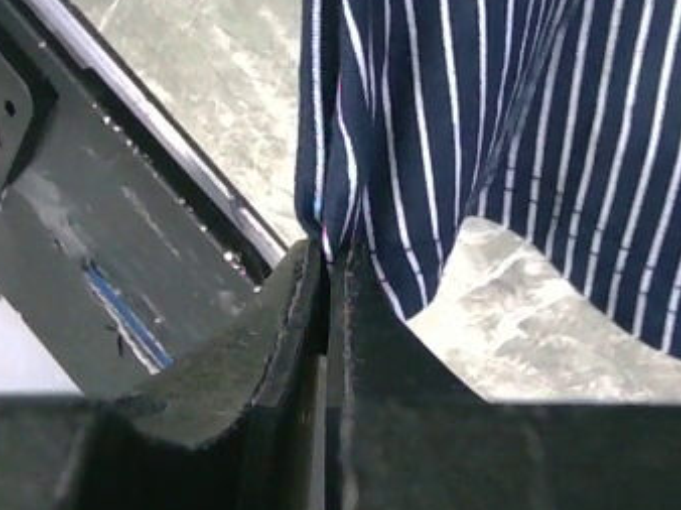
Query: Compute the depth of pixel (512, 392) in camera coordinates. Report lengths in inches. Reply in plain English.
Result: Maybe 9 inches.
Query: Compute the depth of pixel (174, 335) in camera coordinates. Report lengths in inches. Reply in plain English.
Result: Maybe 12 inches.
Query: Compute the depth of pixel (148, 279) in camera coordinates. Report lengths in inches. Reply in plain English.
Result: Maybe 12 inches.
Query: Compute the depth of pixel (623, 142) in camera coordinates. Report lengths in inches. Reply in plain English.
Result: Maybe 7 inches.
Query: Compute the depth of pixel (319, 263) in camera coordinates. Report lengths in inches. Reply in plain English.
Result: Maybe 5 inches.
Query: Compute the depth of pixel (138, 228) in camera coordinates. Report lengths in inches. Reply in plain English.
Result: Maybe 11 inches.
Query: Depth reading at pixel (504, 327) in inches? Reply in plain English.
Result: 9 inches.
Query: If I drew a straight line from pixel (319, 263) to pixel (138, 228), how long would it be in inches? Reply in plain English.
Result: Somewhere around 7 inches.
